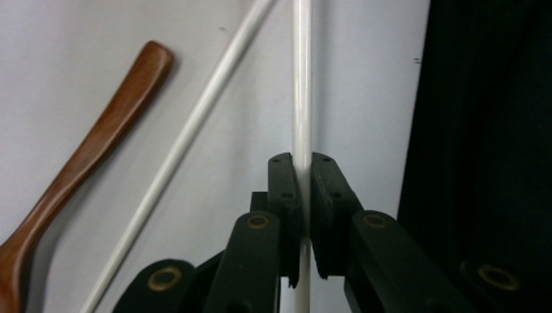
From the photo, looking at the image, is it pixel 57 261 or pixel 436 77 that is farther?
pixel 436 77

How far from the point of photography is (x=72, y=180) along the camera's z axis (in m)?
0.124

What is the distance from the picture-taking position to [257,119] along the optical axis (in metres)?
0.135

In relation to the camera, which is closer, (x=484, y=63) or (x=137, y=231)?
(x=137, y=231)

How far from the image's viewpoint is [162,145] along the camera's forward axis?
0.436 ft

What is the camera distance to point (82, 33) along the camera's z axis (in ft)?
0.453

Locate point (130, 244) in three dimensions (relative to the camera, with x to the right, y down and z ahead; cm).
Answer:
(-6.6, 4.0, 12.8)

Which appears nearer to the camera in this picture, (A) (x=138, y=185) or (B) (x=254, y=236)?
(B) (x=254, y=236)

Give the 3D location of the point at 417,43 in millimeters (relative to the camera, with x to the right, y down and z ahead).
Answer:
(70, -56, 139)

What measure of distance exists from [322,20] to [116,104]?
0.349ft

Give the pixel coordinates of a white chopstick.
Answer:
(301, 78)

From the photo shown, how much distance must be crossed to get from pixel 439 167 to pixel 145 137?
0.498 feet

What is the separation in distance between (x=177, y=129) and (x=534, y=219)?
185 millimetres

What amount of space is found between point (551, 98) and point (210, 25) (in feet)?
0.624

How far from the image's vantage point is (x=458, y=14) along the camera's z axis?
164 mm

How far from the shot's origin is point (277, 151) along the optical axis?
13.3 cm

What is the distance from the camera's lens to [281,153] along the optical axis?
13.3cm

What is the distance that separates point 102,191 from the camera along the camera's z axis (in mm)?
130
